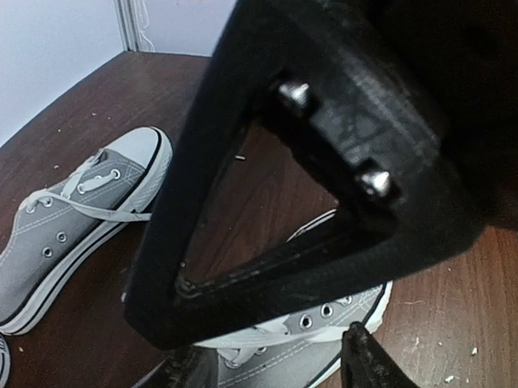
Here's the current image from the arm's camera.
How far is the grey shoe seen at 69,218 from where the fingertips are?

202 mm

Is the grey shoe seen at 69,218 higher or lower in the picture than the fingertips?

higher

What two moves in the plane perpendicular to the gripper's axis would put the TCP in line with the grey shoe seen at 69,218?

left by 167 mm, down by 28 mm

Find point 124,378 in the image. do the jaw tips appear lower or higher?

higher

